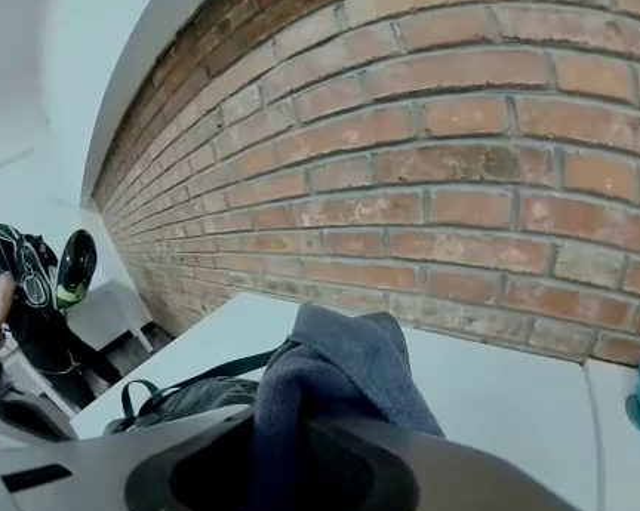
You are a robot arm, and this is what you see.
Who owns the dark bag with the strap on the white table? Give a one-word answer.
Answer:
Unknown
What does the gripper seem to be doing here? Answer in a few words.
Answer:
Handling a piece of fabric
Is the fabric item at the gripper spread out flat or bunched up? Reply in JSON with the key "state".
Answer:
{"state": "bunched up"}
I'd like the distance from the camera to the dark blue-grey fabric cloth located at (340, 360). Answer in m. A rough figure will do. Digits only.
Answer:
0.10
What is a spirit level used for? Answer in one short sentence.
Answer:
It shows whether a surface is level or plumb.
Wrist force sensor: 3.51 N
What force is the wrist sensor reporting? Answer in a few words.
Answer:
3.51 N
